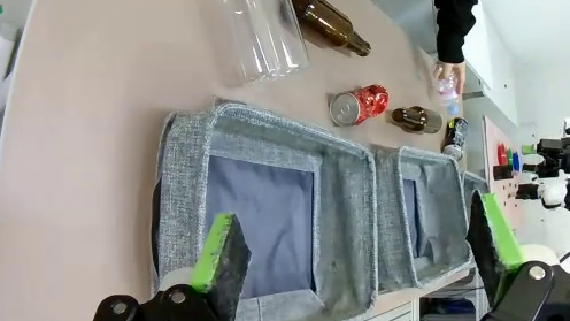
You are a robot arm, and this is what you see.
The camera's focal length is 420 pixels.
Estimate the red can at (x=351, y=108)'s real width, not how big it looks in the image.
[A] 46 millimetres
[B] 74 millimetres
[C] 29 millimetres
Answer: A
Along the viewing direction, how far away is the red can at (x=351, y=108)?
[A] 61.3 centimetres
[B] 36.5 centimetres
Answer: A
